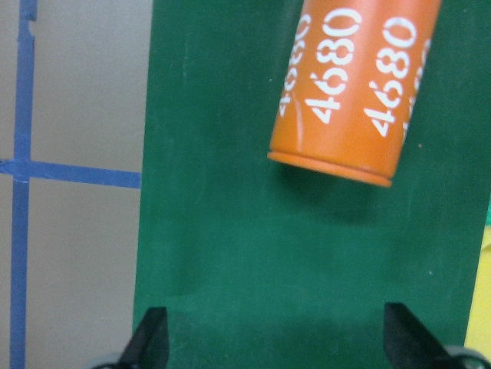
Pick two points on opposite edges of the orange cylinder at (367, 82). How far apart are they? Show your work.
Actual size ≈ 4.6 cm
Edges: (288, 63), (415, 94)
Apparent size = √((415 - 288)² + (94 - 63)²) = 131 px
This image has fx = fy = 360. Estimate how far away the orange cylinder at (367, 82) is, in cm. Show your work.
Distance from the camera = focal length × actual size / apparent size = 360 × 4.6 / 131 = 12.6 cm
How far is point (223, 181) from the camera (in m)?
0.152
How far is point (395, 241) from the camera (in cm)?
15.6
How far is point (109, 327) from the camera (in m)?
0.232
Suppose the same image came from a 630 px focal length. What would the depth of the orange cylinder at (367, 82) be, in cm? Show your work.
Distance from the camera = focal length × actual size / apparent size = 630 × 4.6 / 131 = 22.1 cm
